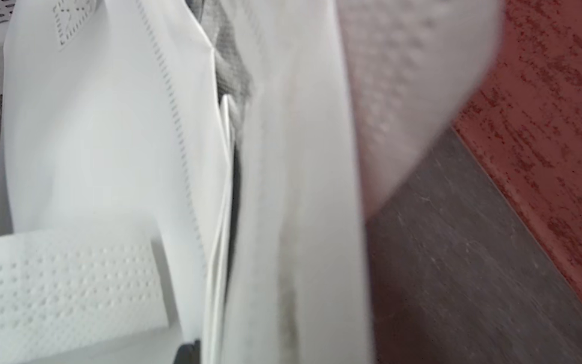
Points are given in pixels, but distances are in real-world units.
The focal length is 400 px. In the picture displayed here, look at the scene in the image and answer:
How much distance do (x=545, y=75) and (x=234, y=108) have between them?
51.7 cm

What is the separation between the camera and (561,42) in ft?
1.594

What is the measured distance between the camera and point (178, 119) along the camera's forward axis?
0.306 ft

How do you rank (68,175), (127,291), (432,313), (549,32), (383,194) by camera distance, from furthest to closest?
(549,32) > (432,313) > (68,175) > (127,291) > (383,194)

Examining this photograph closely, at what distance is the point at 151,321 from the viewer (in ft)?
0.313

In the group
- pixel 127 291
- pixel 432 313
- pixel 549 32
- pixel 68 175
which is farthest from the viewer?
pixel 549 32

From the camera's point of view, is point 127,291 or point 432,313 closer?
point 127,291

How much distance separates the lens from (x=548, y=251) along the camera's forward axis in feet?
1.785

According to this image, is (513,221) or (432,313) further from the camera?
(513,221)

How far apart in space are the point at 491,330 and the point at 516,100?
9.86 inches

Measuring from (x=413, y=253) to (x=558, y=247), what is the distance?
0.203m

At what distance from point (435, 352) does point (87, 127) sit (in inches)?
13.81

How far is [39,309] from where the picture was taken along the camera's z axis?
0.085m

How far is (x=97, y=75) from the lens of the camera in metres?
0.125

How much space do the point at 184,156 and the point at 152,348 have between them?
4.7 centimetres

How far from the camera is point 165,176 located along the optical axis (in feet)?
0.323

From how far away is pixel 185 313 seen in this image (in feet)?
0.301

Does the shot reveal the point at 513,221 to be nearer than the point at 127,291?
No

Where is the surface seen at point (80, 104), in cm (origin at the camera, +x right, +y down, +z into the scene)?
(-7.6, -2.6, 13.1)

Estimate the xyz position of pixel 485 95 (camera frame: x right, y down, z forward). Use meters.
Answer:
(0.230, -0.103, 0.558)

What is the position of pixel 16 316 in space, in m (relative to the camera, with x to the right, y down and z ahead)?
(-0.062, 0.029, 0.083)

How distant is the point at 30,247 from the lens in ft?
0.281

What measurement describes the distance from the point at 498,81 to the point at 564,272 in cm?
21.0
